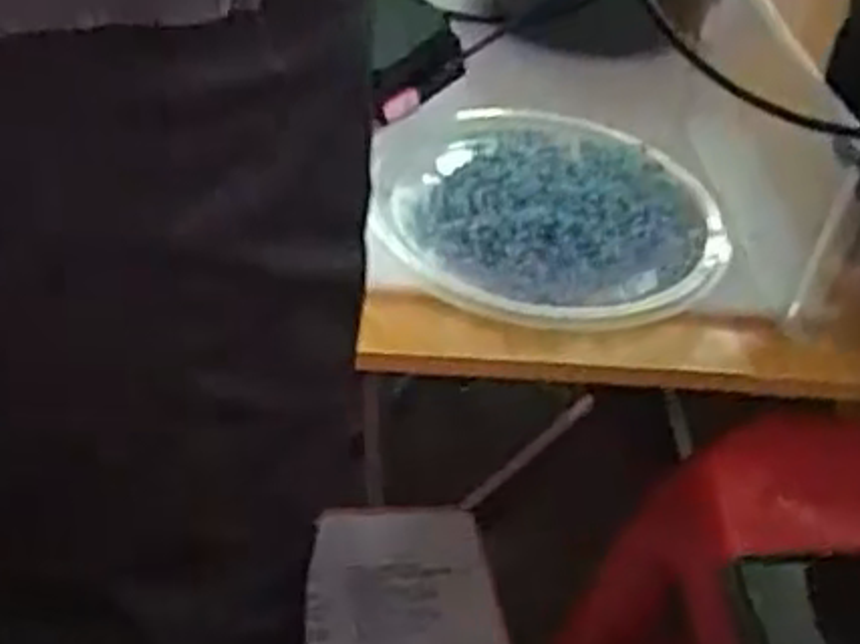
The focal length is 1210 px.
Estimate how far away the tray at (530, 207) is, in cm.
77.3
